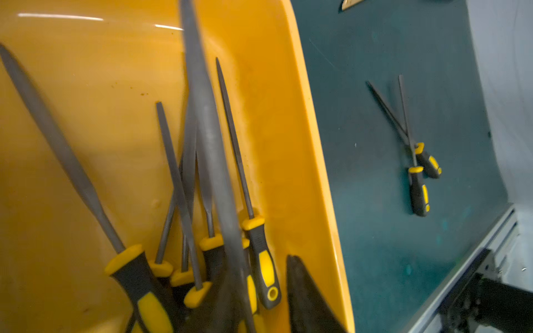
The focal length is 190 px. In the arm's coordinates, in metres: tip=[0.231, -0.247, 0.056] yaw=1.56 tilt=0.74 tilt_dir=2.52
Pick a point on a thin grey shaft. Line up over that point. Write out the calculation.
Thin grey shaft: pixel (165, 132)
Where the gripper would land: (243, 250)
Offset right in the picture: about -0.049 m
Offset up in the picture: about 0.070 m
Picture right, in the arm's axes = (cos(yaw), sin(yaw)) = (cos(1.56), sin(1.56)) = (0.011, 1.000)
Picture up, in the arm's axes = (-sin(yaw), cos(yaw)) = (-1.000, 0.011)
Move = offset right * picture right + offset up * picture up = -0.049 * (0.011, 1.000) + 0.070 * (-1.000, 0.011) = (-0.071, -0.048) m
Target = tip + move = (0.231, -0.247) + (-0.071, -0.048) = (0.160, -0.295) m
Length of the move = sqrt((-0.071)^2 + (-0.048)^2) = 0.086 m
Already lined up (within 0.02 m)? 0.086 >= 0.02, so no
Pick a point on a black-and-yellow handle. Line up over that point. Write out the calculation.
Black-and-yellow handle: pixel (417, 186)
Where the gripper would land: (243, 250)
Offset right in the picture: about 0.240 m
Offset up in the picture: about 0.038 m
Picture right, in the arm's axes = (cos(yaw), sin(yaw)) = (cos(1.56), sin(1.56)) = (0.011, 1.000)
Picture up, in the arm's axes = (-sin(yaw), cos(yaw)) = (-1.000, 0.011)
Move = offset right * picture right + offset up * picture up = 0.240 * (0.011, 1.000) + 0.038 * (-1.000, 0.011) = (-0.035, 0.240) m
Target = tip + move = (0.231, -0.247) + (-0.035, 0.240) = (0.196, -0.007) m
Length of the move = sqrt((-0.035)^2 + 0.240^2) = 0.243 m
Already lined up (within 0.02 m)? 0.243 >= 0.02, so no
